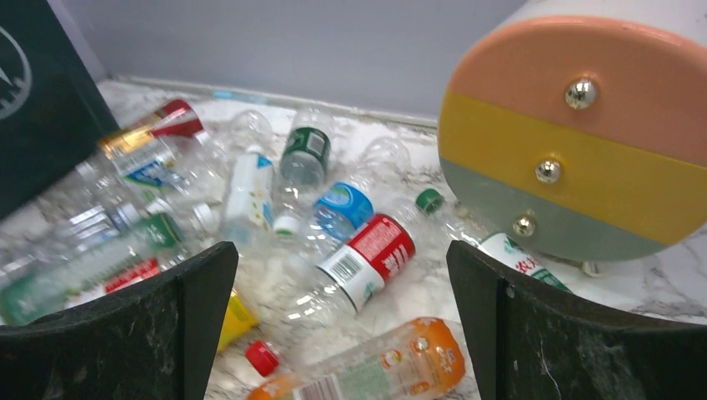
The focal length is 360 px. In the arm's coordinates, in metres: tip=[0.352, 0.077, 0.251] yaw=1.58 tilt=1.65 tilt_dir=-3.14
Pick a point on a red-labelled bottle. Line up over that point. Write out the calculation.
Red-labelled bottle: at (367, 258)
Where the gripper would land: (367, 387)
Gap right in the picture ≈ 0.004 m
Gap up in the picture ≈ 0.118 m
Picture right, in the arm's axes = (cos(yaw), sin(yaw)) = (cos(1.58), sin(1.58)) = (-0.009, 1.000)
Picture up, in the arm's axes = (-sin(yaw), cos(yaw)) = (-1.000, -0.009)
Move = gap right * picture right + gap up * picture up = 0.004 * (-0.009, 1.000) + 0.118 * (-1.000, -0.009) = (-0.118, 0.003) m
Target = tip + move = (0.352, 0.077) + (-0.118, 0.003) = (0.234, 0.080) m
Length of the move = sqrt((-0.118)^2 + 0.003^2) = 0.118 m
Lined up already (within 0.02 m)? 0.118 >= 0.02, so no
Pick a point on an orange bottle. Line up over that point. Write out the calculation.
Orange bottle: at (383, 367)
Where the gripper would land: (367, 387)
Gap right in the picture ≈ 0.014 m
Gap up in the picture ≈ 0.015 m
Picture right, in the arm's axes = (cos(yaw), sin(yaw)) = (cos(1.58), sin(1.58)) = (-0.009, 1.000)
Picture up, in the arm's axes = (-sin(yaw), cos(yaw)) = (-1.000, -0.009)
Move = gap right * picture right + gap up * picture up = 0.014 * (-0.009, 1.000) + 0.015 * (-1.000, -0.009) = (-0.015, 0.014) m
Target = tip + move = (0.352, 0.077) + (-0.015, 0.014) = (0.337, 0.091) m
Length of the move = sqrt((-0.015)^2 + 0.014^2) = 0.021 m
Lined up already (within 0.02 m)? 0.021 >= 0.02, so no
